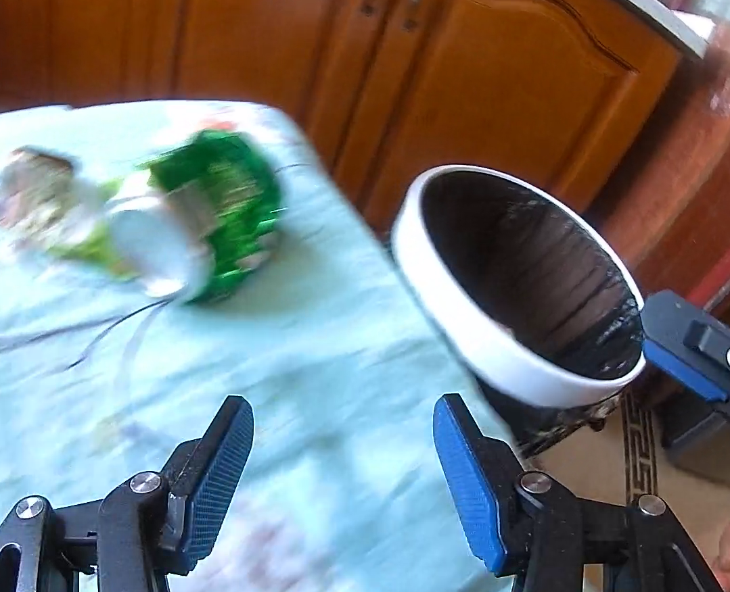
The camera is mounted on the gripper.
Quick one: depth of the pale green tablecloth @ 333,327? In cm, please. roughly 19.5 cm
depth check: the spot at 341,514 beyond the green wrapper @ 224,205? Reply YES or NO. NO
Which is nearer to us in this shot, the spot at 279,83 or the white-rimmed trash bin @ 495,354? the white-rimmed trash bin @ 495,354
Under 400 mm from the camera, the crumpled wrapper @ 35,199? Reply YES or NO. YES
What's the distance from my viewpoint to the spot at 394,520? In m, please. roughly 0.144 m
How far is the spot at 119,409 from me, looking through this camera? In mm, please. roughly 138 mm
